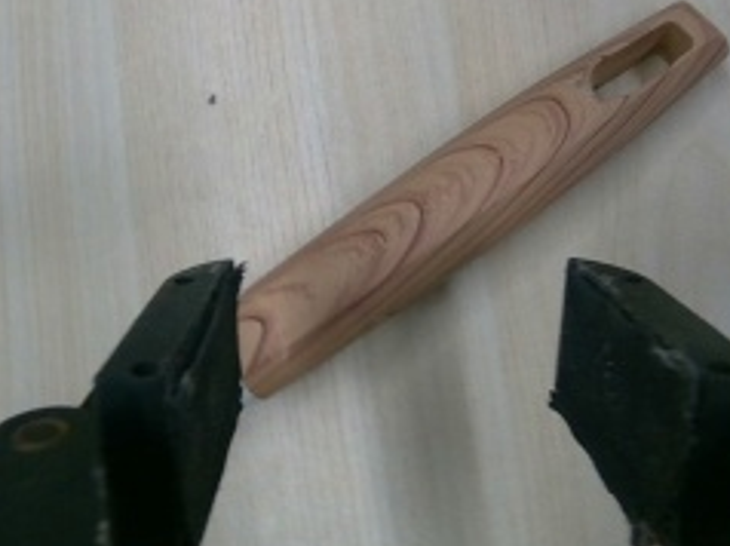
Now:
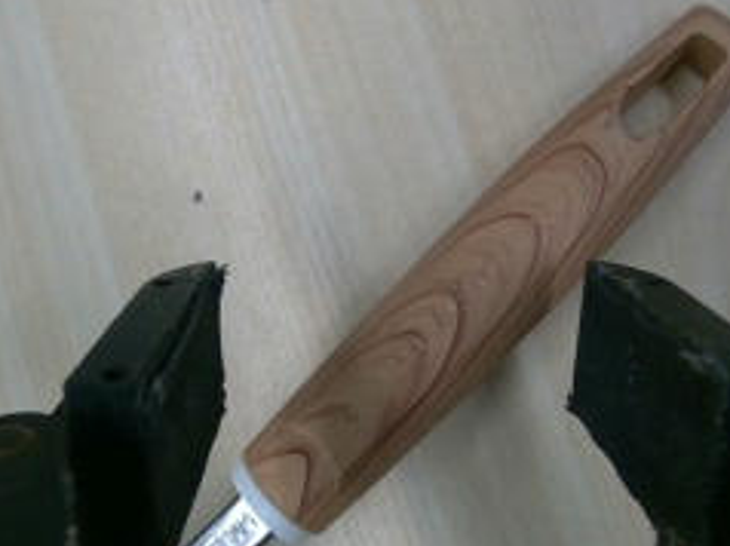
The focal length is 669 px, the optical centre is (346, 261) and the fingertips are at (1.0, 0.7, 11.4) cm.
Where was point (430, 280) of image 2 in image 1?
[400, 191]
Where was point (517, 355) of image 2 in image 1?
[464, 273]
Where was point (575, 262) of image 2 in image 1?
[530, 196]
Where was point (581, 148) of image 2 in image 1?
[552, 100]
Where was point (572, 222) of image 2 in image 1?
[532, 160]
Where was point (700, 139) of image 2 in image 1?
[659, 114]
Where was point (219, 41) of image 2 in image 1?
out of view
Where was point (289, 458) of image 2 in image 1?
[249, 324]
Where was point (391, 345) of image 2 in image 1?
[355, 239]
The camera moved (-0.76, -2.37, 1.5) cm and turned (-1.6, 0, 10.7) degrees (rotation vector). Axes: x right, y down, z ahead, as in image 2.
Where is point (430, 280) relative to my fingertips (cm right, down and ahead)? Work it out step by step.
Match in image 1: (400, 191)
Lens distortion: small
With the camera's turn undone = (400, 191) rotated by (1.6, 0, -10.7) degrees = (384, 163)
Disparity in y = 163 - 280 = -117 px
Pixels from centre = 163 - 261 = -98 px
Depth = (focal length * move down - pixels from centre * move ahead) / disparity = (669 * (-2.37) - (-98) * 1.5) / (-117) = (-1585.53 - (-147)) / (-117) = -1438.53 / (-117) = 12.3 cm
Right of the camera = (x - centre x) * depth / focal length = (430 - 346) * 12.3 / 669 = 1.5 cm
Down from the camera = (y - centre y) * depth / focal length = (280 - 261) * 12.3 / 669 = 0.3 cm
From the fingertips = (right, down, depth) - fingertips = (1.5, 0.3, 12.3) - (1.0, 0.7, 11.4) = (0.5, -0.4, 0.9) cm
Between the fingers? maybe
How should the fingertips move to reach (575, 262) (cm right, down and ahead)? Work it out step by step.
Match in image 1: (530, 196)
Lens distortion: small
With the camera's turn undone = (530, 196) rotated by (1.6, 0, -10.7) degrees = (514, 144)
Disparity in y = 144 - 262 = -118 px
Pixels from centre = 144 - 261 = -117 px
Depth = (focal length * move down - pixels from centre * move ahead) / disparity = (669 * (-2.37) - (-117) * 1.5) / (-118) = (-1585.53 - (-175.5)) / (-118) = -1410.03 / (-118) = 11.9 cm
Right of the camera = (x - centre x) * depth / focal length = (575 - 346) * 11.9 / 669 = 4.1 cm
Down from the camera = (y - centre y) * depth / focal length = (262 - 261) * 11.9 / 669 = 0.0 cm
From the fingertips = (right, down, depth) - fingertips = (4.1, 0.0, 11.9) - (1.0, 0.7, 11.4) = (3.1, -0.7, 0.5) cm
Between the fingers? maybe
